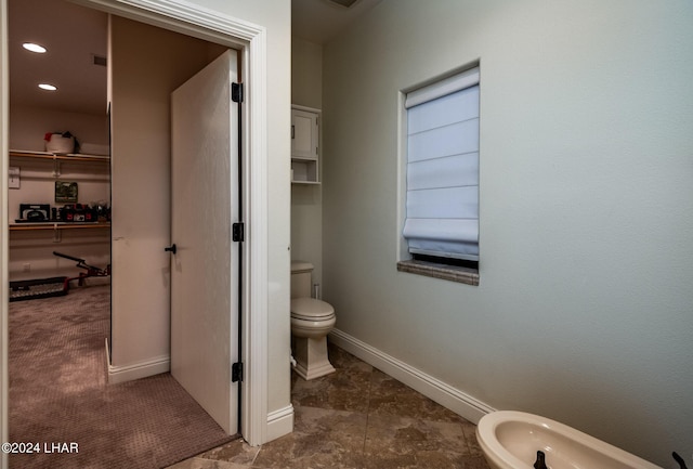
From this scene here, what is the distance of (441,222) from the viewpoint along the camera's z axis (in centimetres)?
221

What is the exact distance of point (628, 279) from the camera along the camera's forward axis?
1387 millimetres

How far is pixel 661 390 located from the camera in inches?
51.7

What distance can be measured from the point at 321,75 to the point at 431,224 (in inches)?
74.5

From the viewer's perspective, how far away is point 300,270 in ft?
9.73

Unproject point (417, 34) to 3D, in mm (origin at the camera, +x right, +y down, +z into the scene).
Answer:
(460, -1299, 2264)

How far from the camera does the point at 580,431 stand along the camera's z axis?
1.43 m

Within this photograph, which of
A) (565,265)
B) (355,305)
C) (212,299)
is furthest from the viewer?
(355,305)

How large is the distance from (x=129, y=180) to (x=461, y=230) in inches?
88.5

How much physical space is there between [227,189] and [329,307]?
3.96 ft

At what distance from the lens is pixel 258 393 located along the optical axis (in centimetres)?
176

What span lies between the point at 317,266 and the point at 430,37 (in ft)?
6.72

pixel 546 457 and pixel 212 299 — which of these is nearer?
pixel 546 457

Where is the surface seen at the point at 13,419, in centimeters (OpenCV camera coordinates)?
(-185, 103, 193)

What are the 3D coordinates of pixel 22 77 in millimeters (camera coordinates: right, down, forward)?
(-3724, -1803, 4008)

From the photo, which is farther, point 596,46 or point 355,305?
point 355,305

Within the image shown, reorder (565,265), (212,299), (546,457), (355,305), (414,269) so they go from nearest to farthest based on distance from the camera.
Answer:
(546,457) < (565,265) < (212,299) < (414,269) < (355,305)

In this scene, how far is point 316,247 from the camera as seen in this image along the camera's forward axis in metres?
3.28

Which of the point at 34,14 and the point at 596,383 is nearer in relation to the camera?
the point at 596,383

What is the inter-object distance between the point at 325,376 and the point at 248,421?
2.68ft

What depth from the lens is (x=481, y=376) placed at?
1929 millimetres

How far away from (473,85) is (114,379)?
3.00 m

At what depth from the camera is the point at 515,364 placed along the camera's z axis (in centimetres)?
177
